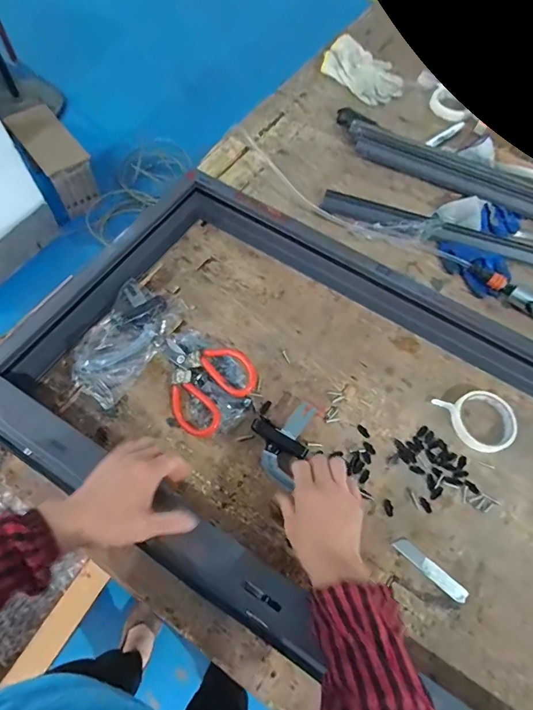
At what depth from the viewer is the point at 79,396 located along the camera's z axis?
610mm

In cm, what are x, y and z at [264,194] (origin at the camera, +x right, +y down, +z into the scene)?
(-0.4, -31.7, 80.3)

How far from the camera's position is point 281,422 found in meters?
0.611

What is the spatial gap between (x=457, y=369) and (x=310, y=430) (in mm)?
275

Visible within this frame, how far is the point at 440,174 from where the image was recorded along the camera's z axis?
0.843m

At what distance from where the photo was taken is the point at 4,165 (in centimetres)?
136.6

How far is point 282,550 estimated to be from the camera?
53.6 centimetres

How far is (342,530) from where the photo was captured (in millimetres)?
424

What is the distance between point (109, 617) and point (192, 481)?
36.11 inches

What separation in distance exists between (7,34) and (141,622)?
2.371 metres

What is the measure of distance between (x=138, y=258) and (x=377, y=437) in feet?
1.629

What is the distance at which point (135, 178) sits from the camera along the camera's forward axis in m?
1.795

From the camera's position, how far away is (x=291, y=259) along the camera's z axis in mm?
753

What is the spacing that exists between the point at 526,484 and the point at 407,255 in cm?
42.3

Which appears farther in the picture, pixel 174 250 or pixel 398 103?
pixel 398 103

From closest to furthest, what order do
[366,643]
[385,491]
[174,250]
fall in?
[366,643]
[385,491]
[174,250]

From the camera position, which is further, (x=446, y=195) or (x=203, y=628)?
(x=446, y=195)

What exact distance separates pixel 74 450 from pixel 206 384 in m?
0.210

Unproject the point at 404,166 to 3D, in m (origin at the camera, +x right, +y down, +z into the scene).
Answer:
(0.292, -0.397, 0.858)

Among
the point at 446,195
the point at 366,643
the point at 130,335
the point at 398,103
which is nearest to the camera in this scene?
the point at 366,643

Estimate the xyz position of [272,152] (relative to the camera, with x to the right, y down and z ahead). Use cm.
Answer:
(1.3, -42.8, 86.1)

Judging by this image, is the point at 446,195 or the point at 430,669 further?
the point at 446,195

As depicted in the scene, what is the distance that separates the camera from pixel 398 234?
30.44 inches
